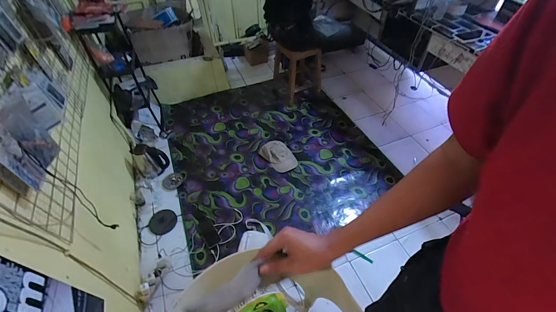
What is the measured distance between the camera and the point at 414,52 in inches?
55.52

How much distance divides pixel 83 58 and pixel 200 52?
2.952 feet

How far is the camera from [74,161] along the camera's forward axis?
0.99m

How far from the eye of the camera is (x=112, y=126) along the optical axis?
61.27 inches

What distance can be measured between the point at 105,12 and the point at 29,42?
516 mm

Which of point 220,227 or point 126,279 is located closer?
point 126,279

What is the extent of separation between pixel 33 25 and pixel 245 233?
1.22 metres

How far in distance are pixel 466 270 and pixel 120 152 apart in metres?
1.69

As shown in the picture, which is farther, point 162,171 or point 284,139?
point 284,139

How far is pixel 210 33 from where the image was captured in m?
2.29

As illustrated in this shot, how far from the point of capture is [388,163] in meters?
1.75

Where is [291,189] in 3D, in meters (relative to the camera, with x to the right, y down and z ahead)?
(0.083, 0.202, 1.590)

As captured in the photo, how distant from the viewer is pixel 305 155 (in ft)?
5.79

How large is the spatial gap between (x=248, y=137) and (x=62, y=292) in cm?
132.7

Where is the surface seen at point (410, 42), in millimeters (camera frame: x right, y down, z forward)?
(706, -604, 1395)

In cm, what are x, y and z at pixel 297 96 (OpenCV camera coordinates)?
(16.7, -50.0, 220.6)

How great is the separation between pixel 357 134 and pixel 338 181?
48.7 cm

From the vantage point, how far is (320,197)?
5.110ft

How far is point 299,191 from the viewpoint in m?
1.58

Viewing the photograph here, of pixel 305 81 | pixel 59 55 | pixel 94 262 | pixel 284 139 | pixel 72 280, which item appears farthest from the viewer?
pixel 305 81

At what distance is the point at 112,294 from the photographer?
0.99 meters

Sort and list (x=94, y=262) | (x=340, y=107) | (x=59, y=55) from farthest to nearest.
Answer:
(x=340, y=107) → (x=59, y=55) → (x=94, y=262)

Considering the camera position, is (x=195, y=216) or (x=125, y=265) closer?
(x=125, y=265)
